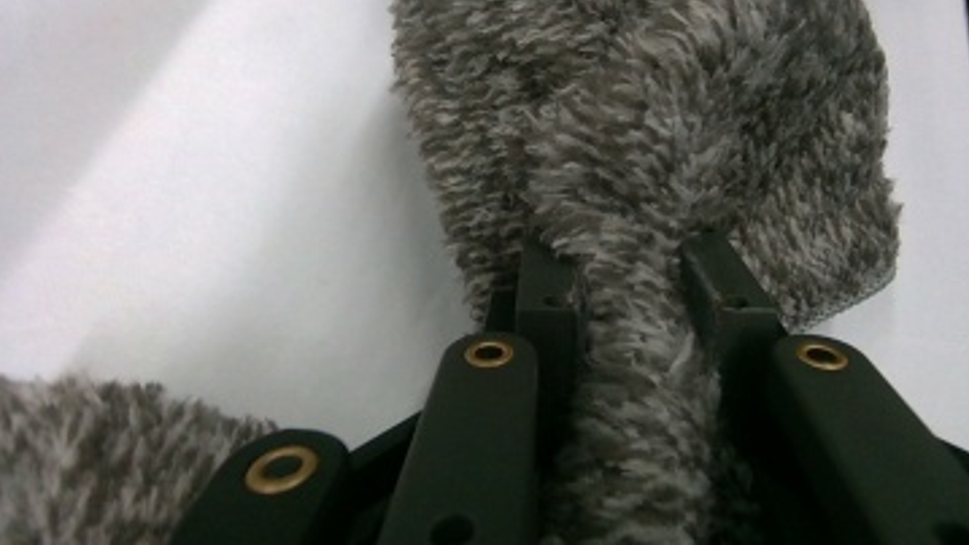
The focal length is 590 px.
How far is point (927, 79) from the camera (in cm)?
18.3
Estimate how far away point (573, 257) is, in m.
0.09
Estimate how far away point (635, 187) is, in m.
0.09
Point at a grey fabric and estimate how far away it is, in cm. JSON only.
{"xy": [641, 60], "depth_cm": 9.0}
